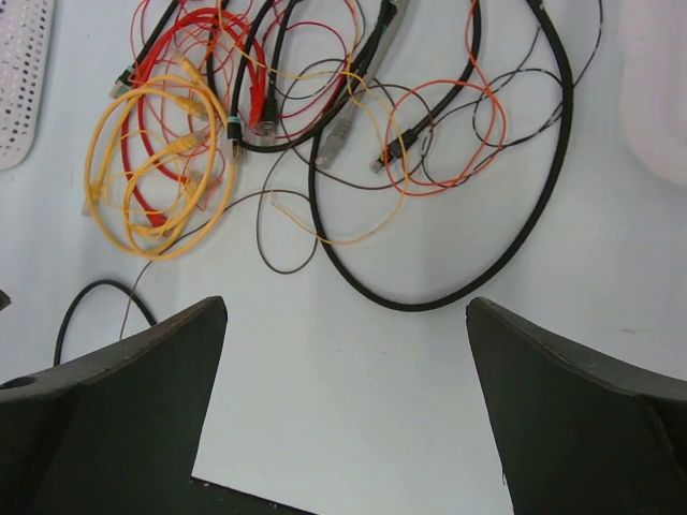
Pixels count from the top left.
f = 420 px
<question>I'd like the distance from the camera to the surface at (402, 323). Report lengths in centimeters. Number only.</question>
<answer>32.1</answer>
<question>hey which is further back, the surface at (204, 117) or the surface at (111, 32)</question>
<answer>surface at (111, 32)</answer>
<question>Need depth of the surface at (508, 468) from the camera. Report lengths in centimeters. Number only.</question>
<answer>11.3</answer>
<question>Quick one: depth of the surface at (334, 124), in centimeters? Number only.</question>
<answer>36.1</answer>
